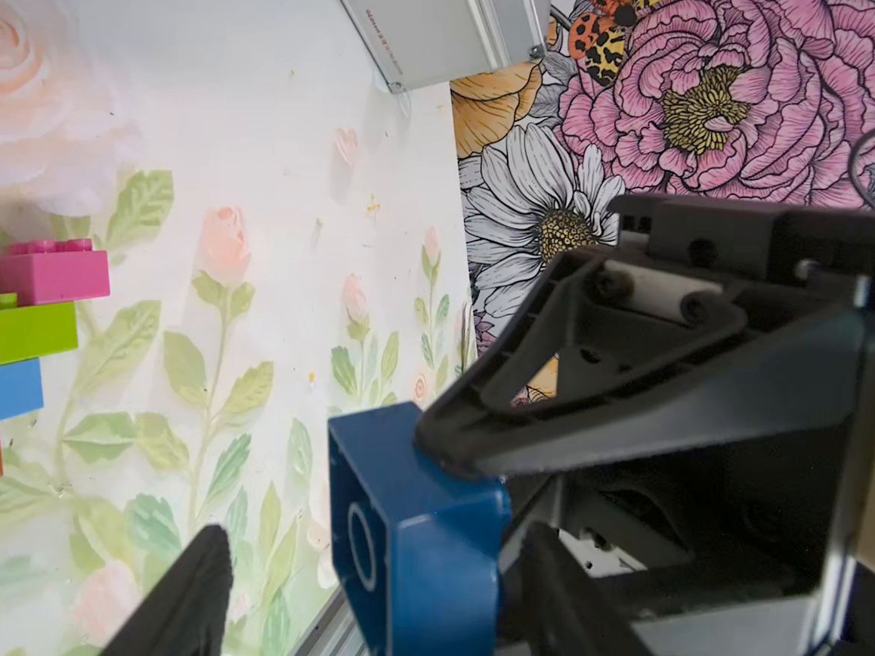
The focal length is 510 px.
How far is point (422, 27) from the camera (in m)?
0.473
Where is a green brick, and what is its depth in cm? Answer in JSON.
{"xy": [10, 332], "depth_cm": 19.5}
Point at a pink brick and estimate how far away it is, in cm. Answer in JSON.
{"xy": [44, 270], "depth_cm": 20.7}
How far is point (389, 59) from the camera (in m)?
0.512
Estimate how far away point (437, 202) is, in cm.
64.7
